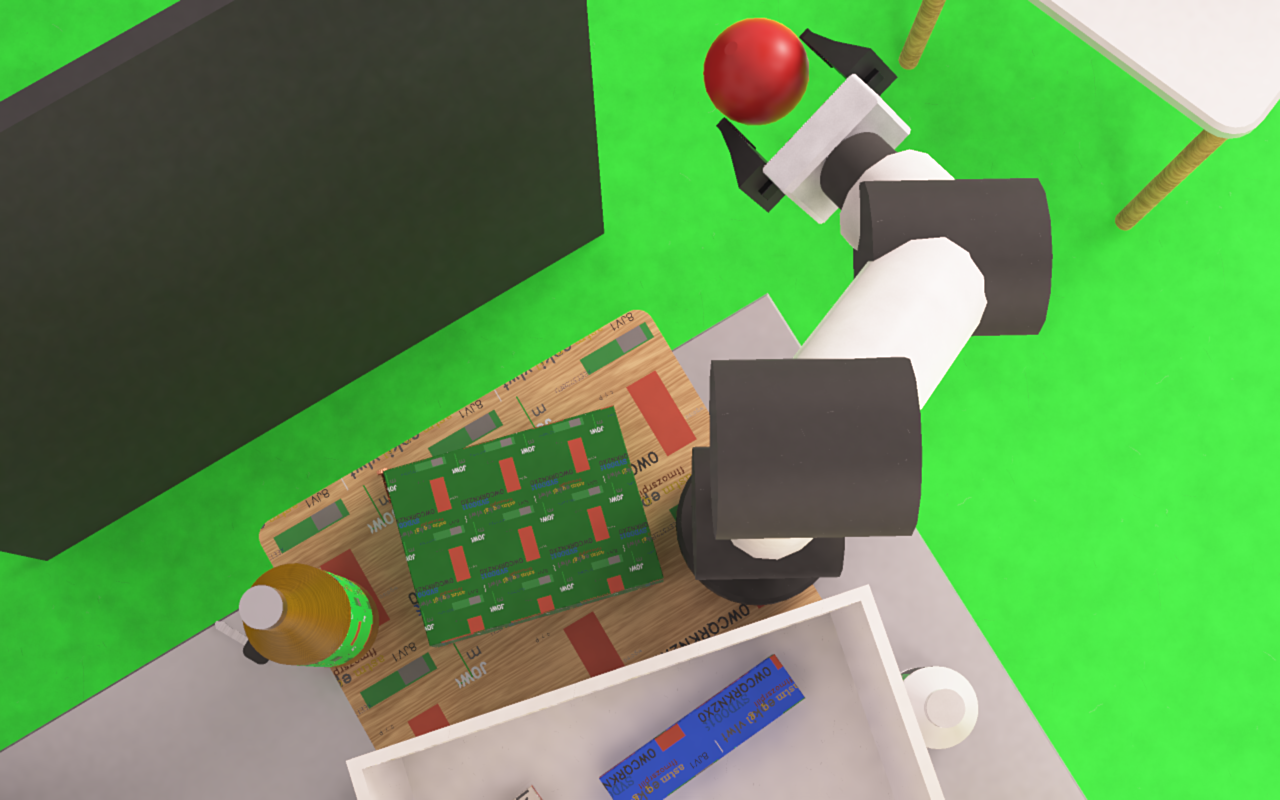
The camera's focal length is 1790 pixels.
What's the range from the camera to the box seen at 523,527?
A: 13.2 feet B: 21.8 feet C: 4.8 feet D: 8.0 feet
C
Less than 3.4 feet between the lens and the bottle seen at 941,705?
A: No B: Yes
A
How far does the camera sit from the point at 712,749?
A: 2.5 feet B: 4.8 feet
B
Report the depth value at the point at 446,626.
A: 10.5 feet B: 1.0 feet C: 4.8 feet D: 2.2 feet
C
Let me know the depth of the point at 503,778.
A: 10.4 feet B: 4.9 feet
B
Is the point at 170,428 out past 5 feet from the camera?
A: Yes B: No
A
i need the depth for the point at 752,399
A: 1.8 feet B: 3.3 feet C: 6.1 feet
B
